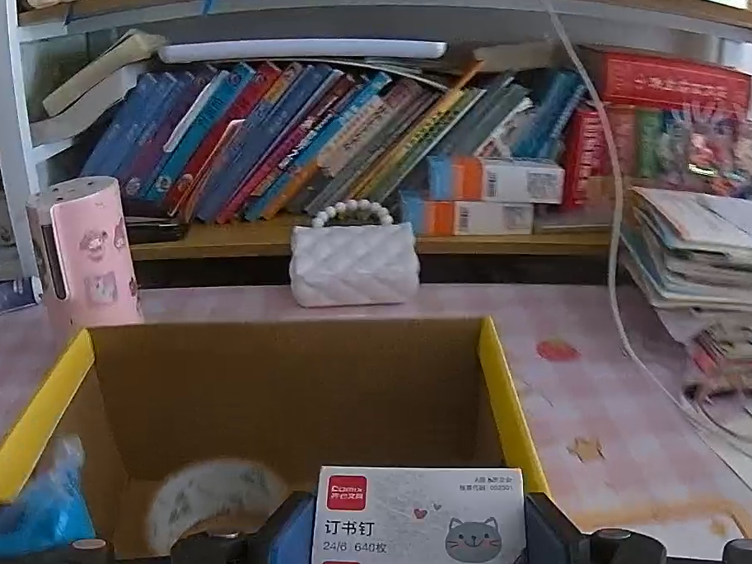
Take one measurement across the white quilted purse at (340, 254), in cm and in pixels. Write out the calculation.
Physical size: about 12.3 cm
Endpoints: (291, 256), (416, 251)
Size in pixels = sqrt((416 - 291)^2 + (256 - 251)^2) = 125 px
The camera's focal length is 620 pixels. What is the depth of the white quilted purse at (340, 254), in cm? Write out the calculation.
Depth = focal length * physical size / size in pixels = 620 * 12.3 / 125 = 61.0 cm
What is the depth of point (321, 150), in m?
0.678
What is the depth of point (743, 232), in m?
0.483
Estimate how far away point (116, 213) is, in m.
0.451
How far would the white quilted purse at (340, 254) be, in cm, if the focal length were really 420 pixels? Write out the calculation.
Depth = focal length * physical size / size in pixels = 420 * 12.3 / 125 = 41.3 cm
